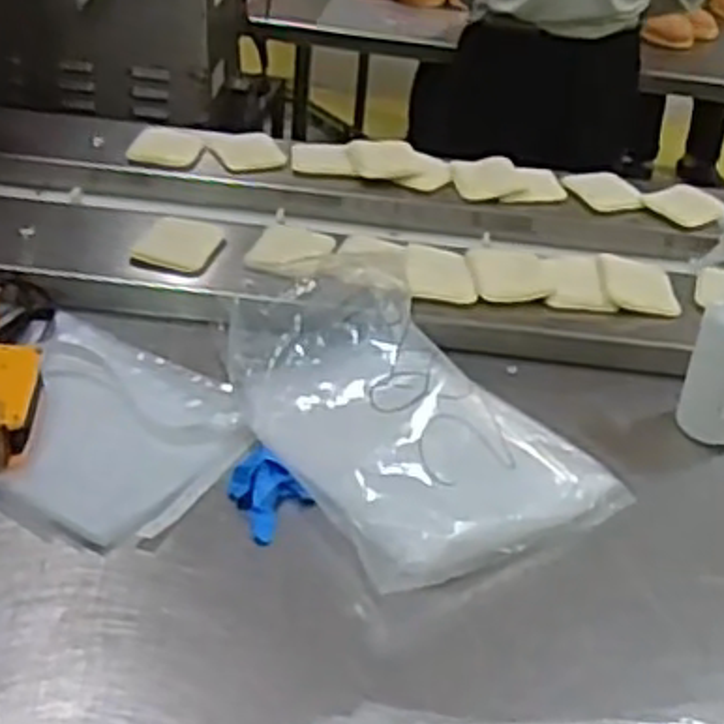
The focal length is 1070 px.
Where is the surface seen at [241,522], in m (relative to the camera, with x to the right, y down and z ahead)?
(-0.100, 0.132, 0.899)

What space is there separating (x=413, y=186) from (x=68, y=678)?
79.0 cm

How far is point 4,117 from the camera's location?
1512mm

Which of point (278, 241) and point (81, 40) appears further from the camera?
point (81, 40)

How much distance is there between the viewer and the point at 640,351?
1.13m

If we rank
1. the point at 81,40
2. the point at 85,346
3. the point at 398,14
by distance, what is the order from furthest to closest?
the point at 398,14
the point at 81,40
the point at 85,346

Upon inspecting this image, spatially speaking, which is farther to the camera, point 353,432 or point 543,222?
point 543,222

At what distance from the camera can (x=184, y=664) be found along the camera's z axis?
30.89 inches

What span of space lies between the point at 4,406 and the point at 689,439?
24.90 inches

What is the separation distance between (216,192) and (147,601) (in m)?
0.66

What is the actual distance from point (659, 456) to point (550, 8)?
93.4 centimetres

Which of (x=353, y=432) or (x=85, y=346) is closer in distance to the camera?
(x=353, y=432)

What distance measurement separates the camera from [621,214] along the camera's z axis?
1.33 metres

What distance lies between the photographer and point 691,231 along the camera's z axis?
1.34 meters

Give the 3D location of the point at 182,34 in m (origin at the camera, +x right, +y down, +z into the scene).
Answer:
(-0.250, -0.456, 1.468)

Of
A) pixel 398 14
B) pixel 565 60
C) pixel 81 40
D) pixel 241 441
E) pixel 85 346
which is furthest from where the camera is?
pixel 398 14

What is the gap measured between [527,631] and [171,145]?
802 millimetres

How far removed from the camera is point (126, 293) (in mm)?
1181

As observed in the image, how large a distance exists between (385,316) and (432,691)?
1.169 ft

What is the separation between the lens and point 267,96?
1.64 m

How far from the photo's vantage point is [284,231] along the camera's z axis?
48.46 inches

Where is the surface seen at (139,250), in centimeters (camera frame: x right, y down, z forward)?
(-23.7, -11.9, 114.0)

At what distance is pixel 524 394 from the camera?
107.4cm
